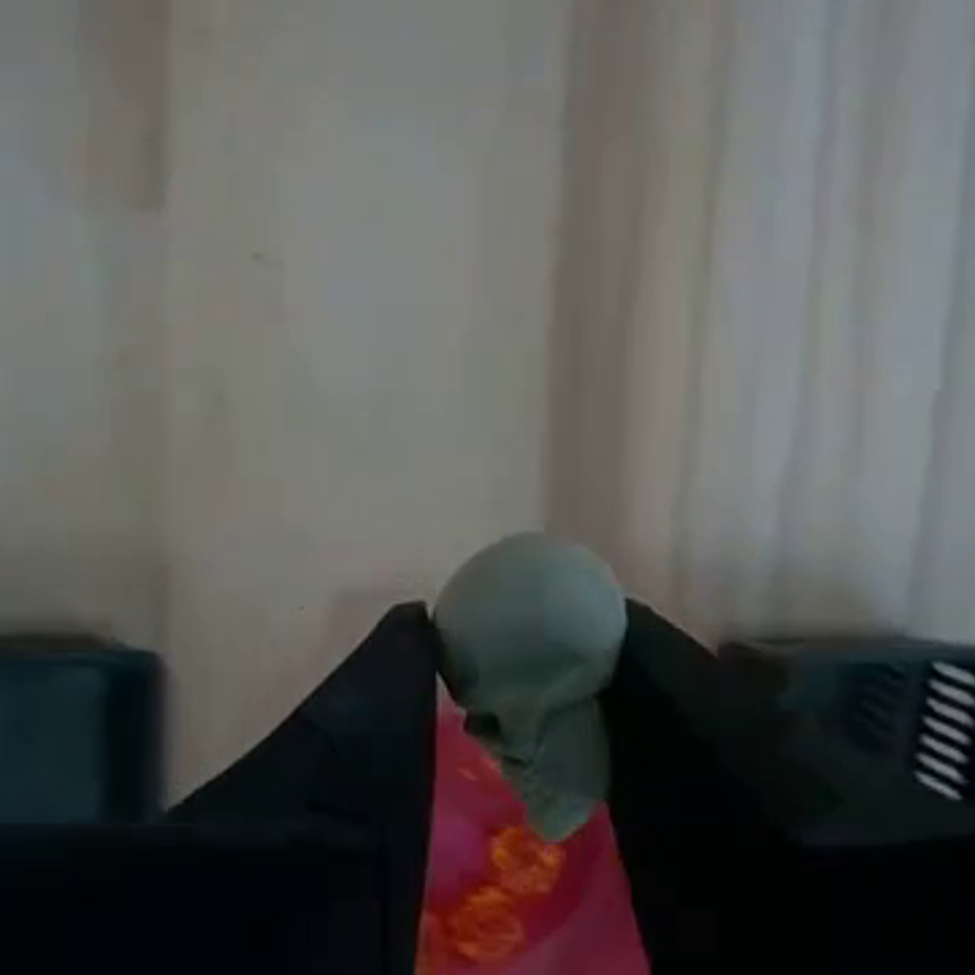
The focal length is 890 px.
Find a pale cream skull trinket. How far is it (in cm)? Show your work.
Location: (529, 664)
Edges: (470, 722), (623, 640)
Apparent size = √((623 − 470)² + (722 − 640)²) = 174 px
Real size ≈ 2.0 cm
Depth = focal length × real size ÷ apparent size = 890 × 2.0 ÷ 174 = 10.2 cm
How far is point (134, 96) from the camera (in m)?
0.23
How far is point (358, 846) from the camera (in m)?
0.06
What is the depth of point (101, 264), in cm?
23.1
